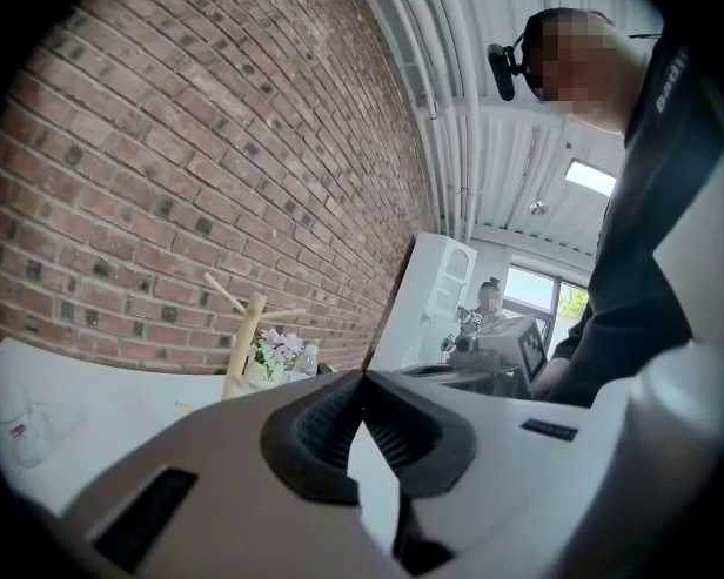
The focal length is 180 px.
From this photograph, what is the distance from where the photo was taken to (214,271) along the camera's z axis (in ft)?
1.285

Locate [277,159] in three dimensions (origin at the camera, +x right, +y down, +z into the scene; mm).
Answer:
(-252, -393, 430)

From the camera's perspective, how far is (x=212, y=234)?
359mm

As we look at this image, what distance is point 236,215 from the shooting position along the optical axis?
15.66 inches

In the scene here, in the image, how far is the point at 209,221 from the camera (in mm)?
344

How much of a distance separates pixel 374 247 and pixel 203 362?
98.1cm

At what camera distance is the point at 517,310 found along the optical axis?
2234 mm

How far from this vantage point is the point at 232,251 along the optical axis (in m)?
0.418

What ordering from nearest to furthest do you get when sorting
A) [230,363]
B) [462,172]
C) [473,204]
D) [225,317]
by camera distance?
[230,363] → [225,317] → [462,172] → [473,204]

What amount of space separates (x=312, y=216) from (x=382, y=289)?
85.8 cm

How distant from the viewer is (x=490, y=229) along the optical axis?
7.840 feet

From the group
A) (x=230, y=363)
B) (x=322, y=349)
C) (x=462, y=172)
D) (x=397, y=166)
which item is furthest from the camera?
(x=462, y=172)

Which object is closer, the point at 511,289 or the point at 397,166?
the point at 397,166

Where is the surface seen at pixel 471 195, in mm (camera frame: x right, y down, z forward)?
(1152, -985, 1552)

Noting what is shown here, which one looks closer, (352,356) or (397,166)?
(397,166)

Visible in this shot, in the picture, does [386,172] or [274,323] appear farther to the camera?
[386,172]

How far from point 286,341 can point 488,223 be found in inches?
124.32

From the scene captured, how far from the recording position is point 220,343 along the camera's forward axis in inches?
17.50

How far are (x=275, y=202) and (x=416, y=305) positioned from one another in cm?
120.1

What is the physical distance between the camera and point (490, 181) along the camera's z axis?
162.2 cm

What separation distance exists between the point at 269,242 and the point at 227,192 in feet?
0.636

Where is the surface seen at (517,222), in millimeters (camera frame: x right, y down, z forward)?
(2289, -983, 2015)

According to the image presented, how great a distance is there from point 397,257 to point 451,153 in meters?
1.057
